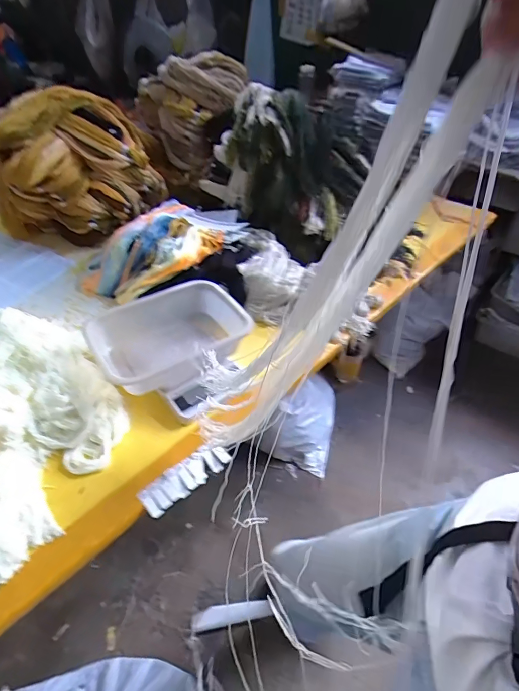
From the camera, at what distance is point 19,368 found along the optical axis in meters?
0.734

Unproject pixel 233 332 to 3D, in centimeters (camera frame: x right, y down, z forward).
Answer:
(-5.1, -2.5, 79.0)

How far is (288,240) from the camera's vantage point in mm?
1124

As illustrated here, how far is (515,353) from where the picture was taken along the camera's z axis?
1850mm

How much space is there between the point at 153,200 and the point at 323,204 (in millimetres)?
510

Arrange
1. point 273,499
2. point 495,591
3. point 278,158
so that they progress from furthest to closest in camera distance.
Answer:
point 273,499, point 278,158, point 495,591

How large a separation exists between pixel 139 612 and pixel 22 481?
2.227 ft

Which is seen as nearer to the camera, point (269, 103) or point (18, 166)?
point (18, 166)

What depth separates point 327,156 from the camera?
45.18 inches

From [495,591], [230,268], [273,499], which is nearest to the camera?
[495,591]

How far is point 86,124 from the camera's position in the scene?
1.081 metres

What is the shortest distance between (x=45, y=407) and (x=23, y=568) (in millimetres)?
244

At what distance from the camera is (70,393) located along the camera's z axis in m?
0.677

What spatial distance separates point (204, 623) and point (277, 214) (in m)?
1.091

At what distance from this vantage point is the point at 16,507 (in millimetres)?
572

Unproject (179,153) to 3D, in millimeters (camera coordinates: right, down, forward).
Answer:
(-284, -675, 1426)

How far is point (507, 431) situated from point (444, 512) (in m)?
1.385

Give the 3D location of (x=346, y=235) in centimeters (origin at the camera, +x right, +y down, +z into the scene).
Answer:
(6.8, -8.6, 31.8)

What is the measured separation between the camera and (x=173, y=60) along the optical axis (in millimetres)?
1404

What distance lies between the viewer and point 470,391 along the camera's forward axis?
69.72 inches

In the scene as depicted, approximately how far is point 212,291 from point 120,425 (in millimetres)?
326

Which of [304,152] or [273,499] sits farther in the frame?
[273,499]
